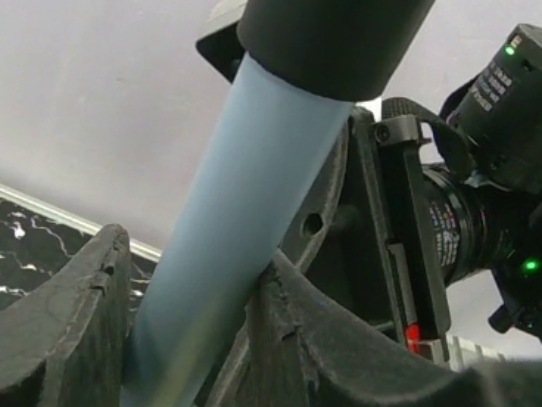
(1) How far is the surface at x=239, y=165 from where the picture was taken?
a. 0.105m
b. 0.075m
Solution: a
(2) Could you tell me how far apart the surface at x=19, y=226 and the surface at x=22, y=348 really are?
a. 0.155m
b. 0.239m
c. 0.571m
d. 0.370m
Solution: c
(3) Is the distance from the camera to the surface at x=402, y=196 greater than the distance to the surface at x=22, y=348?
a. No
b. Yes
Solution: b
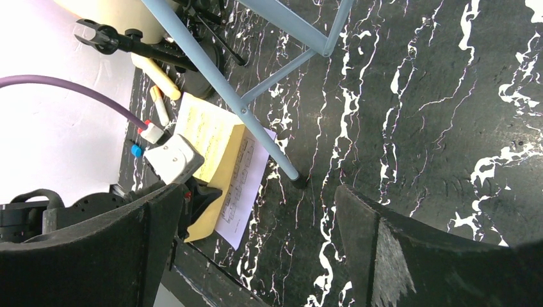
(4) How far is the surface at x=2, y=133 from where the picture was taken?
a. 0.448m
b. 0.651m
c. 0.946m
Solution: b
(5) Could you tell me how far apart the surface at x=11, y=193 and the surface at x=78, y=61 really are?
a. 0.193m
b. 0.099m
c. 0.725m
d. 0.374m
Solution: d
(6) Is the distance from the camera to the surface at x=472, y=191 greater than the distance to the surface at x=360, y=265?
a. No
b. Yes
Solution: b
